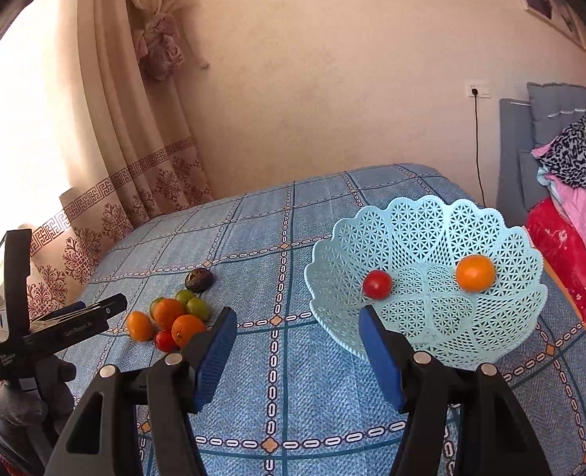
- the surface at (215, 93) distance to camera: 98.6 centimetres
- the surface at (447, 86) depth value: 86.6 centimetres
- the surface at (134, 328) z distance from camera: 23.5 centimetres
- the surface at (141, 209) depth estimate: 69.5 centimetres
- the surface at (184, 154) depth value: 106.4 centimetres
- the surface at (141, 209) ↔ the surface at (184, 154) distance: 48.7 centimetres
- depth reading for the surface at (496, 194): 112.1 centimetres
- the surface at (371, 242) depth value: 26.3 centimetres
